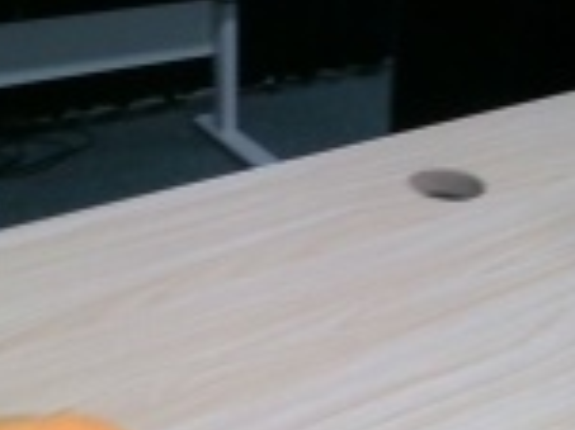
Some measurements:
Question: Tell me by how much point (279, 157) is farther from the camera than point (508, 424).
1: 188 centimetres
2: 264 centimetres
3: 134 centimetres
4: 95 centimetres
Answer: 1

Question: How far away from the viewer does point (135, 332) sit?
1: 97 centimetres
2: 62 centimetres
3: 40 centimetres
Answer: 3

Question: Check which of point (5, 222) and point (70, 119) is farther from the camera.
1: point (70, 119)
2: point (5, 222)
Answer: 1

